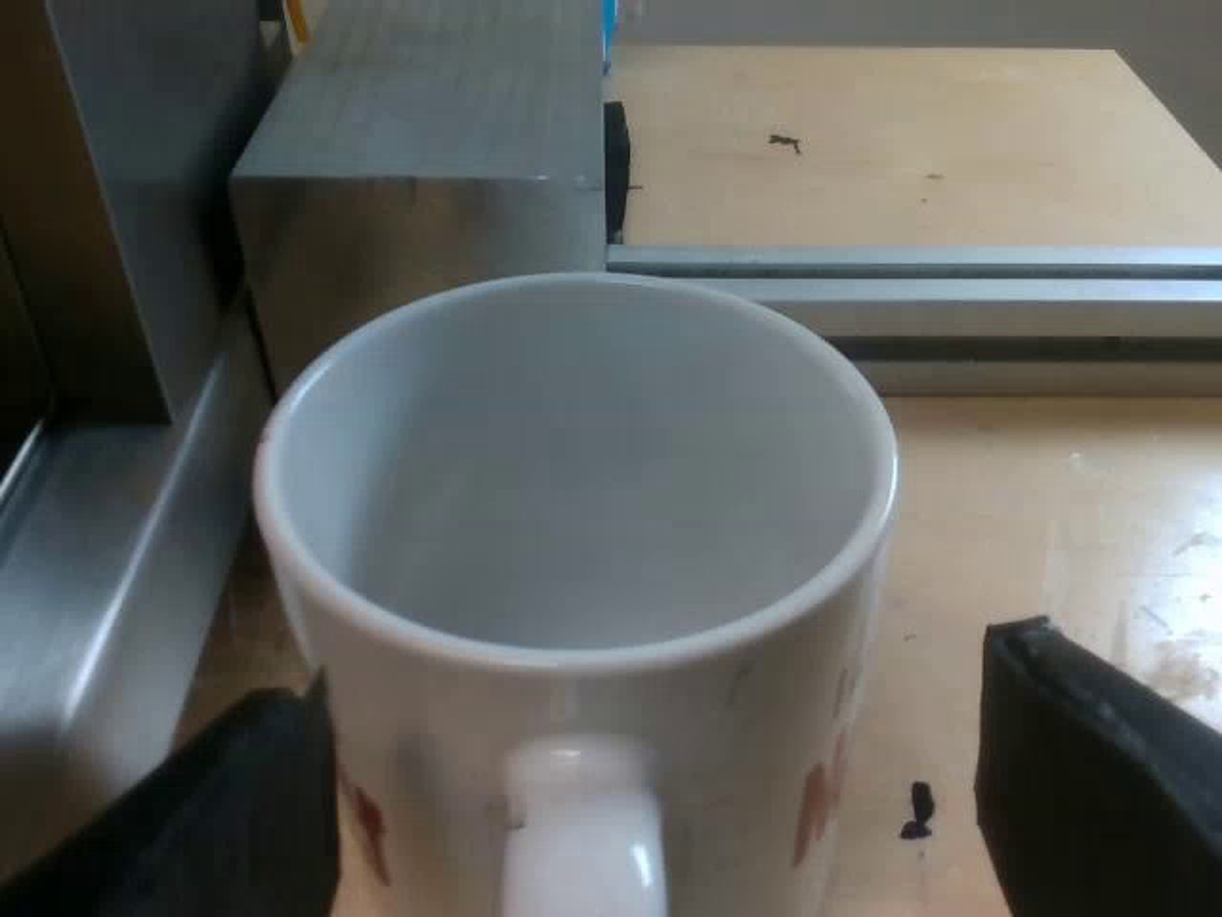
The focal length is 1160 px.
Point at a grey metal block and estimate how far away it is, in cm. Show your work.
Location: (422, 172)
Edge pixels: (231, 197), (602, 191)
Size in pixels = √((602 − 231)² + (197 − 191)²) = 371 px
Actual size ≈ 7.4 cm
Depth = focal length × actual size / size in pixels = 1160 × 7.4 / 371 = 23.1 cm
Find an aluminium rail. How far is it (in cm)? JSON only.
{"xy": [917, 289], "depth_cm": 30.3}
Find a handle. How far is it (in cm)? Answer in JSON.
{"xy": [571, 822], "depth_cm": 12.0}
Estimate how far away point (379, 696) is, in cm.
13.0
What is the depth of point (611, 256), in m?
0.312
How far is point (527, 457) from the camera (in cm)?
19.4
